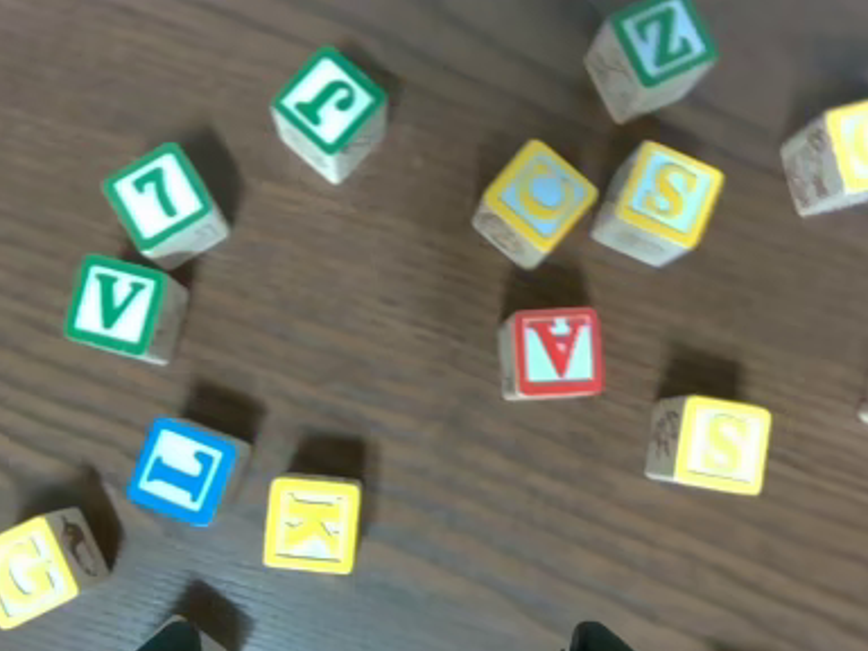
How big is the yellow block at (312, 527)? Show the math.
True size ≈ 3.2 cm
Edge pixels: (307, 571), (318, 477)
Size in pixels = √((318 − 307)² + (571 − 477)²) = 95 px
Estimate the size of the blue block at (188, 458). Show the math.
True size ≈ 3.1 cm
Edge pixels: (166, 514), (201, 428)
Size in pixels = √((201 − 166)² + (514 − 428)²) = 93 px
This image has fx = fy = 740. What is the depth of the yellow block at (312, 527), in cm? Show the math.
Depth = focal length × true size / size in pixels = 740 × 3.2 / 95 = 24.9 cm
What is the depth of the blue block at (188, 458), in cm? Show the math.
Depth = focal length × true size / size in pixels = 740 × 3.1 / 93 = 24.7 cm
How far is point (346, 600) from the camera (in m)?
0.276
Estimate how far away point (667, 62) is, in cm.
25.4
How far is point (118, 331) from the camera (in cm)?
25.0
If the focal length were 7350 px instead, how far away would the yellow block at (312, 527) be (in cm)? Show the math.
Depth = focal length × true size / size in pixels = 7350 × 3.2 / 95 = 247.6 cm
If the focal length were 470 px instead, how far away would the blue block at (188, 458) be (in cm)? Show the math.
Depth = focal length × true size / size in pixels = 470 × 3.1 / 93 = 15.7 cm
